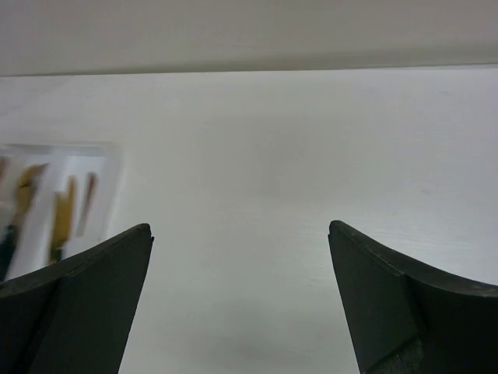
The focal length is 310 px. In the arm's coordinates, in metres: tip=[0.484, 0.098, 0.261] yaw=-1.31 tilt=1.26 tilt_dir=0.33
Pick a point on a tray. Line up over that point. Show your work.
Tray: pixel (58, 202)
Spot straight below the gripper: (291, 277)
Gap right in the image ≈ -0.346 m
Gap up in the image ≈ 0.119 m
Image right, in the arm's axes = (cos(yaw), sin(yaw)) = (cos(-1.31), sin(-1.31)) = (0.258, -0.966)
Image up, in the arm's axes = (-sin(yaw), cos(yaw)) = (0.966, 0.258)
Move = gap right × image right + gap up × image up = -0.346 × (0.258, -0.966) + 0.119 × (0.966, 0.258) = (0.026, 0.365) m
Goal = tip + move = (0.484, 0.098) + (0.026, 0.365) = (0.510, 0.463) m
Length of the move = √(0.026² + 0.365²) = 0.366 m
Lined up before moving (within 0.02 m)? 0.366 ≥ 0.02, so no
